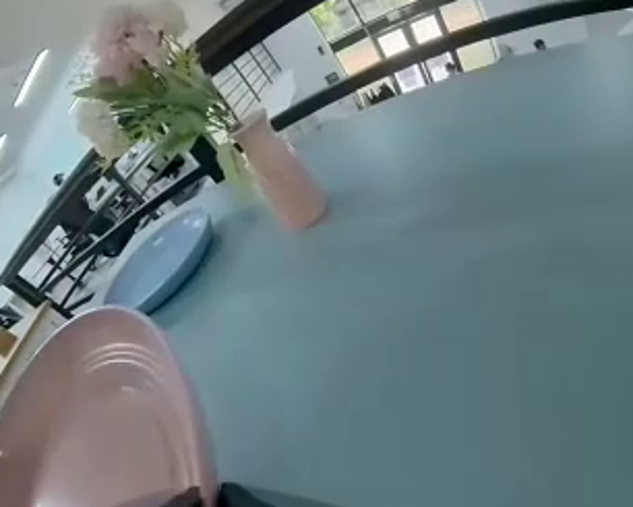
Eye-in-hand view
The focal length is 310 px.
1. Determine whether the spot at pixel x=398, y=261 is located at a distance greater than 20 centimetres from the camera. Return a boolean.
True
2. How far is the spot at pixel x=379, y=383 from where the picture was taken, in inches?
7.8 inches
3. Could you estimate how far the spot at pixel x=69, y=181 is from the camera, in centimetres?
78.2 centimetres
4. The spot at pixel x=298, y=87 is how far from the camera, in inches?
264.6 inches
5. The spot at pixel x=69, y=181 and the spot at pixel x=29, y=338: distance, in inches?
30.6 inches
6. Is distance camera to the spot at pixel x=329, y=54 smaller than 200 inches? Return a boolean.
False
